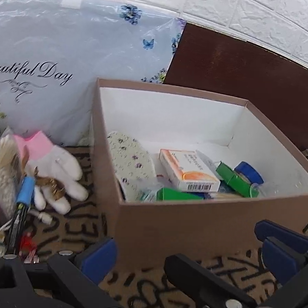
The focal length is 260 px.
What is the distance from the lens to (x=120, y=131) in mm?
456

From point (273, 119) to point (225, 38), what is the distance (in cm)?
23.9

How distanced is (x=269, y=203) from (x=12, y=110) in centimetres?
40.4

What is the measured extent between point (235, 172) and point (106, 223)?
0.799ft

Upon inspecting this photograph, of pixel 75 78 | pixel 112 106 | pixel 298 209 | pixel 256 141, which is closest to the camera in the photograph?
pixel 298 209

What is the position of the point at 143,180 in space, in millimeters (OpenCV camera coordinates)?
(-15, 38, 369)

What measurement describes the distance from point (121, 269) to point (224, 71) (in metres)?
0.38

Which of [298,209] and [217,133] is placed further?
[217,133]

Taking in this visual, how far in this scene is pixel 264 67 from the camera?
1.530 ft

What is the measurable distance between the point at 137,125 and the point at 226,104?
6.94 inches

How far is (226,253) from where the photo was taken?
1.022 feet

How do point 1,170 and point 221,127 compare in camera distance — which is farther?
point 221,127

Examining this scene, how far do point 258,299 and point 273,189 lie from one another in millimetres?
201

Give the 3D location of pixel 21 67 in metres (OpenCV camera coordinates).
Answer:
(-0.208, -0.136, 0.346)

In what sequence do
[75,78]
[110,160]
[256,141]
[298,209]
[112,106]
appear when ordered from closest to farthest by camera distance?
[110,160] < [298,209] < [75,78] < [112,106] < [256,141]

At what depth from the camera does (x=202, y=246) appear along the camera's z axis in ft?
0.90

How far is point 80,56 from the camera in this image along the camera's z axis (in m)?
0.36

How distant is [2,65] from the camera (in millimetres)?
332

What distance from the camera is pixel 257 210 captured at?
0.25m

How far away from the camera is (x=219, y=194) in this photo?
0.37 metres

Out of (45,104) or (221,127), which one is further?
(221,127)

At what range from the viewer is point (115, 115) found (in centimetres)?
43.4

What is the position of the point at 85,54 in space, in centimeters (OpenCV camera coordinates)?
(-10.7, -15.4, 36.6)
